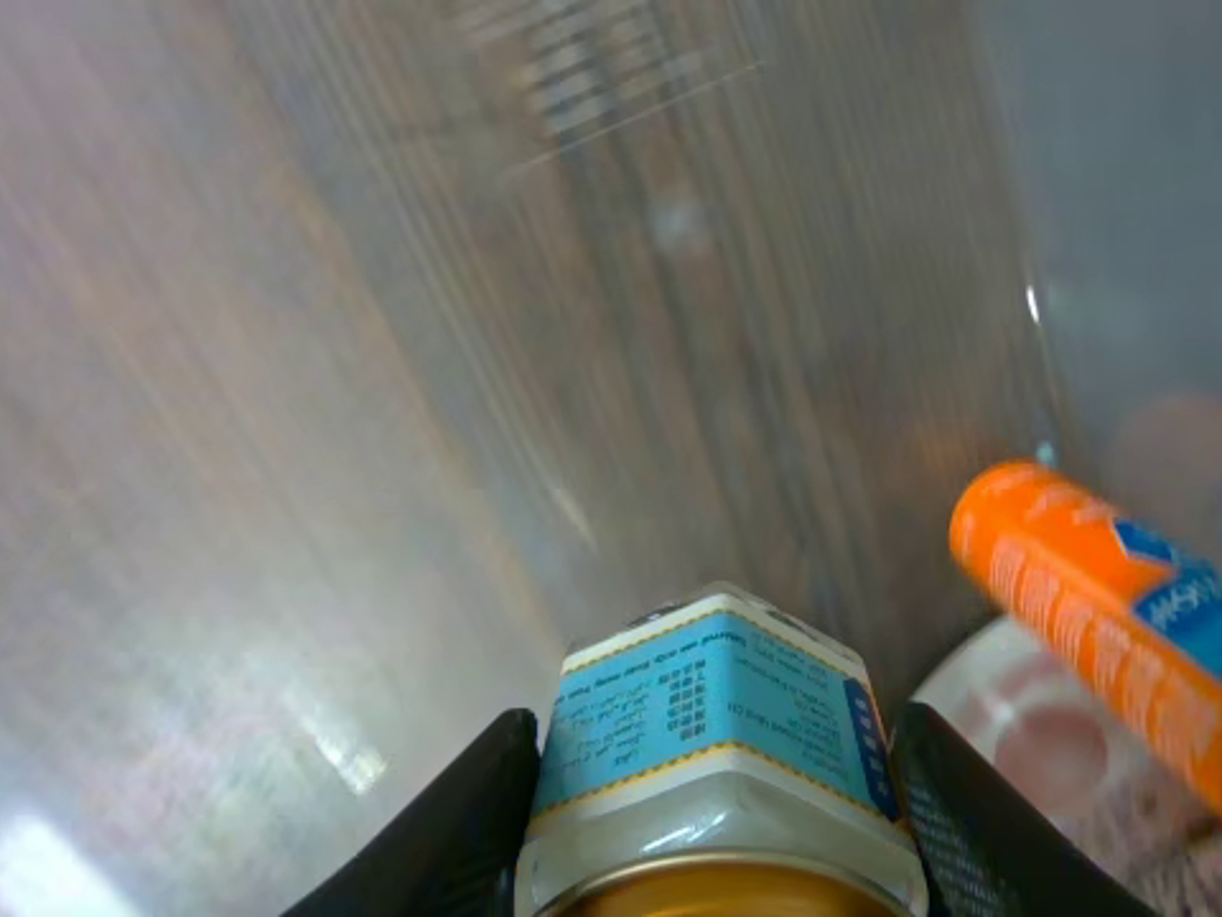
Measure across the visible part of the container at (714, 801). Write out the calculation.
Physical size ≈ 3.5 cm
Edges: (543, 750), (884, 750)
Size in the image = 884 - 543 = 341 px
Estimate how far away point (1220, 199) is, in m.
0.164
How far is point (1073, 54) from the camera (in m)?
0.150
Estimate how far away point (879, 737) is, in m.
0.089
